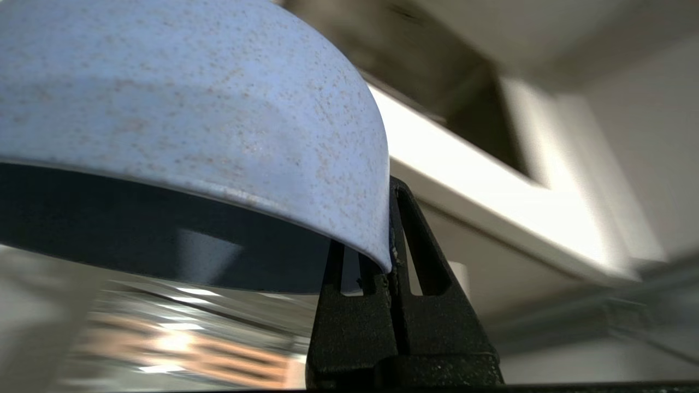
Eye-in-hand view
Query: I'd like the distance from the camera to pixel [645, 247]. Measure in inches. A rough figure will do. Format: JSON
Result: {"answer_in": 23}
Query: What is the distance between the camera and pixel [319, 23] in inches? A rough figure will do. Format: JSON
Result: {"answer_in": 30}
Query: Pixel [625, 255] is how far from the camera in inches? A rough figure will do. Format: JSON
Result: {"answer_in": 23}
